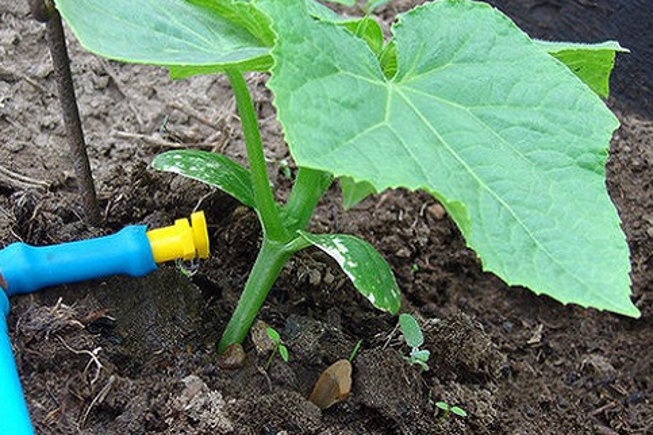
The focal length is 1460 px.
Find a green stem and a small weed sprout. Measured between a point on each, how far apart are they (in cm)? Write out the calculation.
Green stem: pixel (257, 161), depth ≈ 48.3 cm
Small weed sprout: pixel (414, 341), depth ≈ 51.5 cm
Gap across the image ≈ 8.3 cm
Depth gap = 51.5 - 48.3 = 3.2 cm
Distance = sqrt(gap across the image^2 + depth gap^2) = sqrt(8.3^2 + 3.2^2) = 8.9 cm
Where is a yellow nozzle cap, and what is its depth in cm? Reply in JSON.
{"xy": [180, 239], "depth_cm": 51.1}
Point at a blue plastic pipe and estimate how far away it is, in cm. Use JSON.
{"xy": [76, 261], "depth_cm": 50.3}
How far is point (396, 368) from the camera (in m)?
0.524
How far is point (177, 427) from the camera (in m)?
0.481
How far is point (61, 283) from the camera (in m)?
0.507
